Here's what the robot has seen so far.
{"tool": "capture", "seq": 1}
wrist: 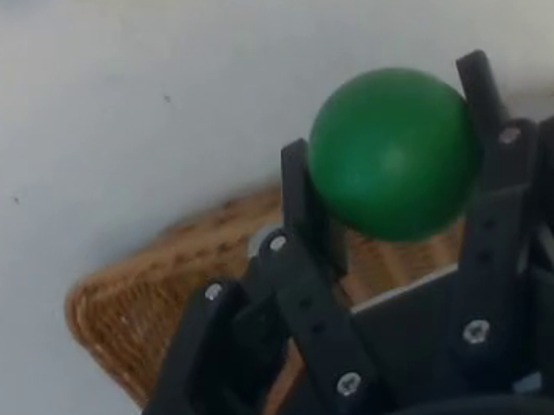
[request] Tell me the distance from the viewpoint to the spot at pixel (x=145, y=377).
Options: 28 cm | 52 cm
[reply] 52 cm
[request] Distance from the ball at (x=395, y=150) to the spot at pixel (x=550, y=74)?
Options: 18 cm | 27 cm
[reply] 27 cm
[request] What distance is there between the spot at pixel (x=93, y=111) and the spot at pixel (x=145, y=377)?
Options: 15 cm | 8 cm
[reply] 15 cm
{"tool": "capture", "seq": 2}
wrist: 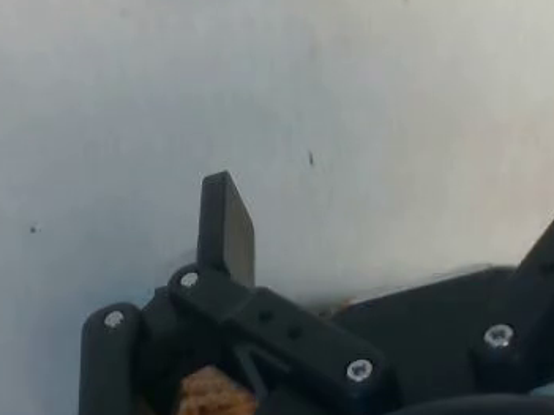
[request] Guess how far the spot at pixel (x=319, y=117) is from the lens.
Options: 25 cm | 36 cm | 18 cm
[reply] 36 cm
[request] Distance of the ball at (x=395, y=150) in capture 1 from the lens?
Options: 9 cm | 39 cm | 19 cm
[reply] 19 cm
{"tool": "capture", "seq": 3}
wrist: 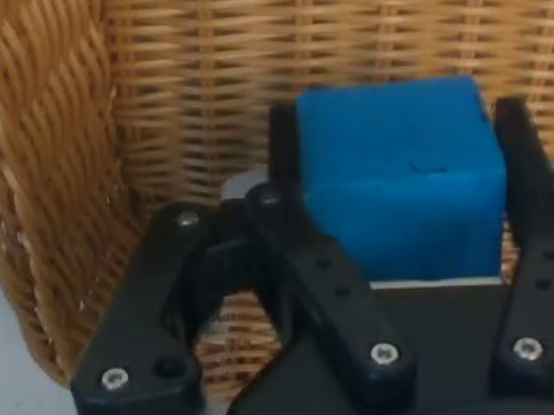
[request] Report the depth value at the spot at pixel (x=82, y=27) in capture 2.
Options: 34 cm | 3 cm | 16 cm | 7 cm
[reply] 34 cm
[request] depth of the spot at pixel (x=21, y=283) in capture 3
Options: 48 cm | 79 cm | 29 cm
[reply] 29 cm
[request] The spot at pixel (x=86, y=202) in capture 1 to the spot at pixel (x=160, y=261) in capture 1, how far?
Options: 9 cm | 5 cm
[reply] 9 cm
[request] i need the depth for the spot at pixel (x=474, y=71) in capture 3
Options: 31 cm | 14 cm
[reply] 31 cm
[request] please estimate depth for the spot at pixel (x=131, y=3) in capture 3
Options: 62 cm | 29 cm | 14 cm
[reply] 29 cm
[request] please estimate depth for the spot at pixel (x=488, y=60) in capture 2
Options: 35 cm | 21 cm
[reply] 35 cm
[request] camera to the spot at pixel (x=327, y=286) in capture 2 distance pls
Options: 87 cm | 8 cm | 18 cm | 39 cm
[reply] 39 cm
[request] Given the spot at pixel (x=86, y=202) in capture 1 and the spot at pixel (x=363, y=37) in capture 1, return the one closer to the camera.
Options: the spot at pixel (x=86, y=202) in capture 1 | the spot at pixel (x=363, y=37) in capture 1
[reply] the spot at pixel (x=363, y=37) in capture 1
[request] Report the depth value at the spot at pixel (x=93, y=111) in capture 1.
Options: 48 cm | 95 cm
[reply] 48 cm
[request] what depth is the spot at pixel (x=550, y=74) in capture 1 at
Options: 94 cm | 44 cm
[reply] 44 cm
